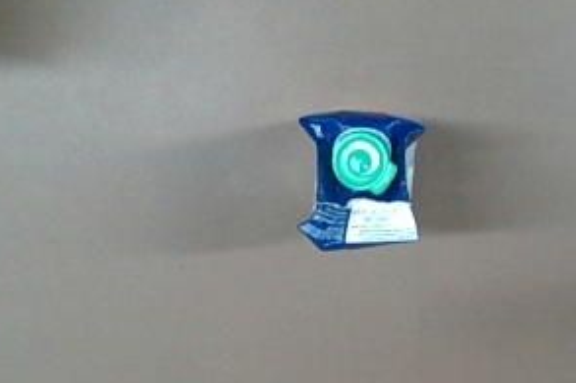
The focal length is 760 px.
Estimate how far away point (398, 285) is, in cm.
61.9
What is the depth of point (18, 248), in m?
0.613
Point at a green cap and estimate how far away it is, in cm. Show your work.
Pixel: (366, 169)
Edges: (364, 128), (364, 191)
Size in the image = 191 − 128 = 63 px
Physical size ≈ 3.3 cm
Distance from the camera = focal length × physical size / size in the image = 760 × 3.3 / 63 = 39.8 cm
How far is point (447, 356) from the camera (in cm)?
63.0
